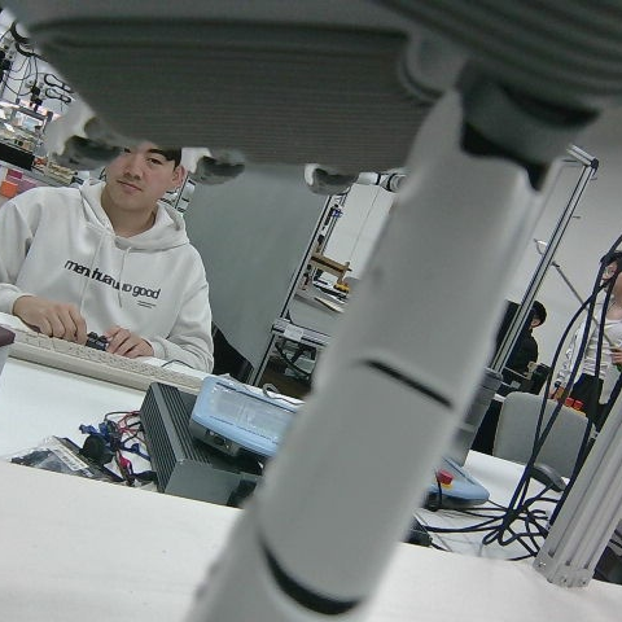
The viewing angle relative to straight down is 86 degrees.
